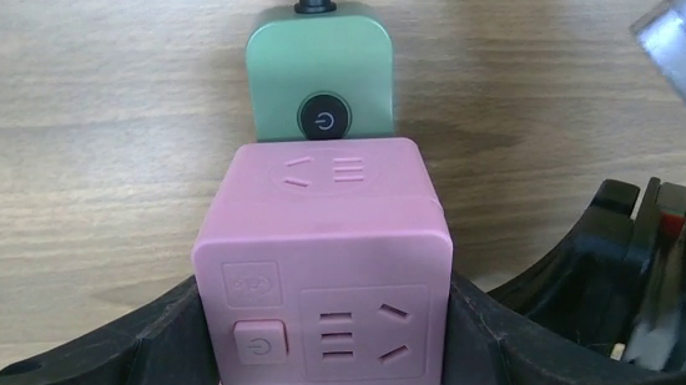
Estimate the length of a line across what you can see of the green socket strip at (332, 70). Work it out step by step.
Actual size ≈ 4.7 cm
Edge pixels: (249, 75), (392, 68)
Size in pixels = sqrt((392 - 249)^2 + (75 - 68)^2) = 143 px
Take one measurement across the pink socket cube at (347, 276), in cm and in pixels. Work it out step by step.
Actual size ≈ 5.9 cm
Edge pixels: (198, 282), (449, 272)
Size in pixels = sqrt((449 - 198)^2 + (282 - 272)^2) = 251 px
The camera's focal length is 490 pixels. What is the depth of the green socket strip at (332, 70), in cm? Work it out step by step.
Distance from the camera = focal length * actual size / size in pixels = 490 * 4.7 / 143 = 16.1 cm
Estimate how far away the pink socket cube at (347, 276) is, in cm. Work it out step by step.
Distance from the camera = focal length * actual size / size in pixels = 490 * 5.9 / 251 = 11.5 cm
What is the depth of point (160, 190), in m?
0.196
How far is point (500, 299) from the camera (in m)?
0.151
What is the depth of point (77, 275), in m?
0.211
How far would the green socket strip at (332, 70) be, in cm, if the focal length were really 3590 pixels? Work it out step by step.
Distance from the camera = focal length * actual size / size in pixels = 3590 * 4.7 / 143 = 118.0 cm
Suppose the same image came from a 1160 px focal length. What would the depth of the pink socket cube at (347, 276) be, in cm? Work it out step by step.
Distance from the camera = focal length * actual size / size in pixels = 1160 * 5.9 / 251 = 27.3 cm
